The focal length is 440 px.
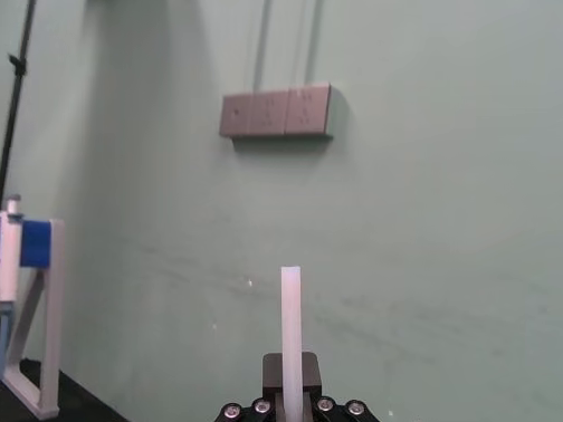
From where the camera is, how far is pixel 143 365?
1067mm

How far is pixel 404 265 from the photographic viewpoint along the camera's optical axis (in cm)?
69.6

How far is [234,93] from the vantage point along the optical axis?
0.976 meters

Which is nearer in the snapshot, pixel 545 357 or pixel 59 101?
pixel 545 357

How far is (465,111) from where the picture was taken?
66.6 cm

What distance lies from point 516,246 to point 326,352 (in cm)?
34.8

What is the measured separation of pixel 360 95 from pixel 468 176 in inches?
9.45

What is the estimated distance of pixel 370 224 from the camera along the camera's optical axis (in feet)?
2.429

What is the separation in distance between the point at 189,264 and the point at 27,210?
3.101 ft

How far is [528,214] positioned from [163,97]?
2.915 ft

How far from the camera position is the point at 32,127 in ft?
5.389

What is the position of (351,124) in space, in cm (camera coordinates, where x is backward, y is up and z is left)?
(-78.2, 15.3, -12.3)

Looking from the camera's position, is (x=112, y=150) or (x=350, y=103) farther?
(x=112, y=150)

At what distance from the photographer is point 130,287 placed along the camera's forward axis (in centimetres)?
113.5

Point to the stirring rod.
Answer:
(292, 324)

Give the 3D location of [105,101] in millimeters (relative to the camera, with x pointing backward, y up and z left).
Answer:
(-1321, 338, 539)

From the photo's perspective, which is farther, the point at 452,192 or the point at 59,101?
the point at 59,101

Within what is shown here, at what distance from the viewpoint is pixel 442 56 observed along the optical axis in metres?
0.695
